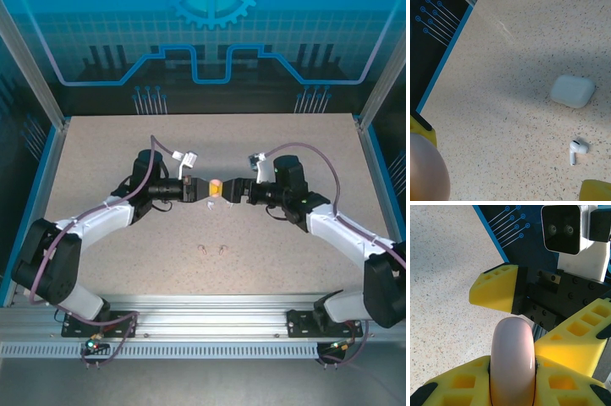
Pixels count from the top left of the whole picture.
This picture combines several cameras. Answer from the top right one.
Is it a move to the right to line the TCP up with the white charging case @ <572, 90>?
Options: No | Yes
Yes

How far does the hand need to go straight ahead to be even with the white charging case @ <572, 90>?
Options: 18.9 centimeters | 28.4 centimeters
18.9 centimeters

